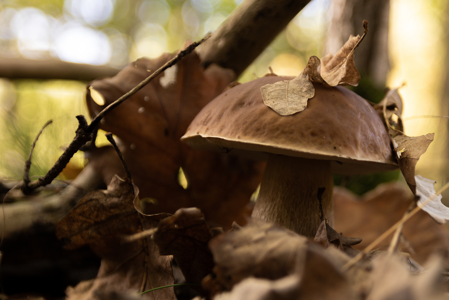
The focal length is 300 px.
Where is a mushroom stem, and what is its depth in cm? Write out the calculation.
Position in the image: (295, 193)
Opposite edges: (282, 225), (307, 158)
Size in pixels = √((307 − 282)² + (225 − 158)²) = 72 px
Actual size ≈ 4.5 cm
Depth = focal length × actual size ÷ size in pixels = 300 × 4.5 ÷ 72 = 18.8 cm
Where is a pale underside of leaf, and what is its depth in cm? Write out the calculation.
Position in the image: (288, 95)
Opposite edges: (263, 101), (314, 88)
Size in pixels = √((314 − 263)² + (101 − 88)²) = 53 px
Actual size ≈ 2.7 cm
Depth = focal length × actual size ÷ size in pixels = 300 × 2.7 ÷ 53 = 15.3 cm
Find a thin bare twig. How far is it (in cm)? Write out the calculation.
Position in the image: (89, 128)
Opposite edges: (27, 189), (209, 35)
Size in pixels = √((209 − 27)² + (189 − 35)²) = 238 px
Actual size ≈ 13.3 cm
Depth = focal length × actual size ÷ size in pixels = 300 × 13.3 ÷ 238 = 16.8 cm
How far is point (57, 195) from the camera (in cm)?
21.5
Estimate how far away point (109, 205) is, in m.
0.160
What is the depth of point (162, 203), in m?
0.224
